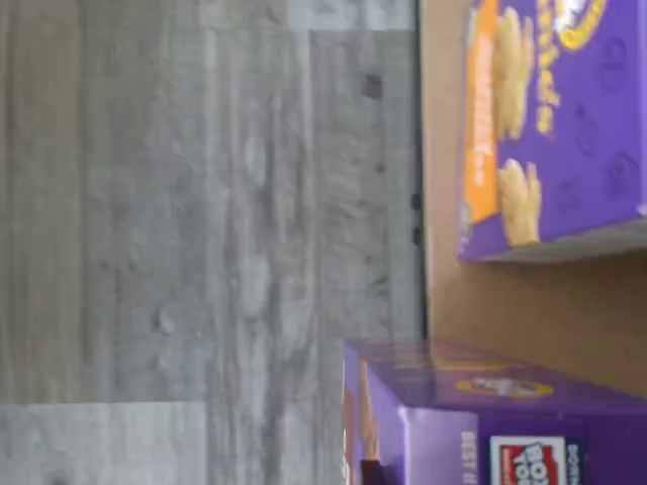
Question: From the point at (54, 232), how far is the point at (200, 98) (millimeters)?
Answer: Around 131 mm, point to point.

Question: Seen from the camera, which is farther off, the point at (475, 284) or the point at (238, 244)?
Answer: Probably the point at (238, 244).

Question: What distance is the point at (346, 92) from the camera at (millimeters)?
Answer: It's about 413 mm away.

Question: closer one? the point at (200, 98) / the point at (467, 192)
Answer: The point at (467, 192) is nearer.

